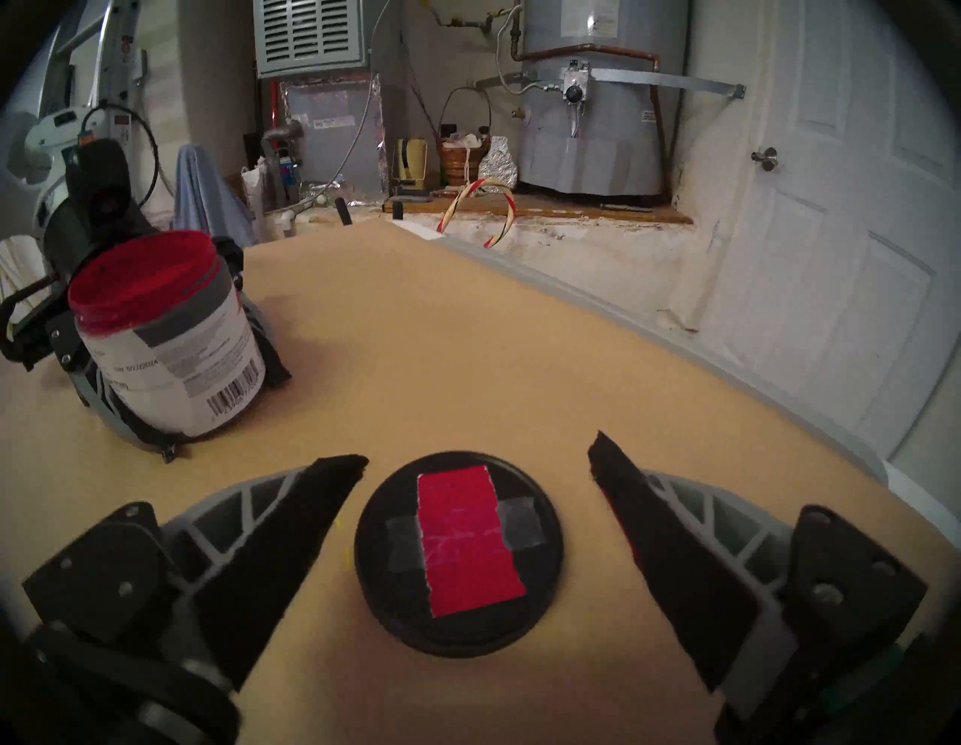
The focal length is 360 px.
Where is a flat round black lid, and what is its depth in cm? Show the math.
Location: (460, 552)
Edge pixels: (356, 531), (559, 576)
Apparent span = sqrt((559 - 356)^2 + (576 - 531)^2) = 208 px
Actual span ≈ 7.1 cm
Distance = focal length * actual span / apparent span = 360 * 7.1 / 208 = 12.3 cm
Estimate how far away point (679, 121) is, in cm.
130.1
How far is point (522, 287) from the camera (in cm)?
29.9
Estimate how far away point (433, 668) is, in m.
0.096
